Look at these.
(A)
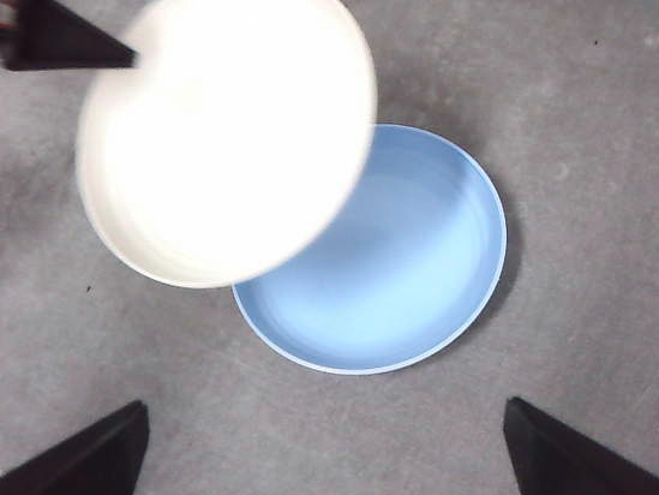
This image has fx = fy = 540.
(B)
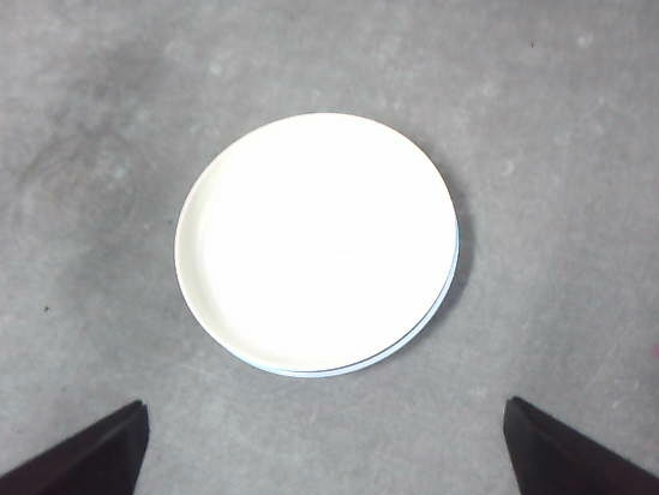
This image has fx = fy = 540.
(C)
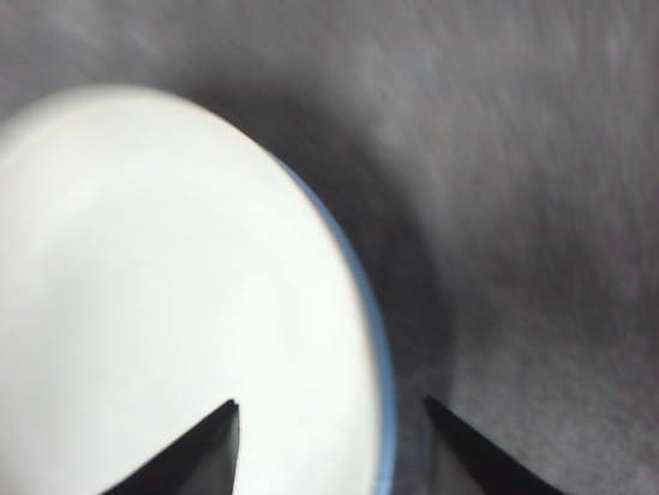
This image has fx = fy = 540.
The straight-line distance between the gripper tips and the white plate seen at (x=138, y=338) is 4.7 inches.
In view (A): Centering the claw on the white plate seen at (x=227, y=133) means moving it 2.4 inches left and 1.5 inches up.
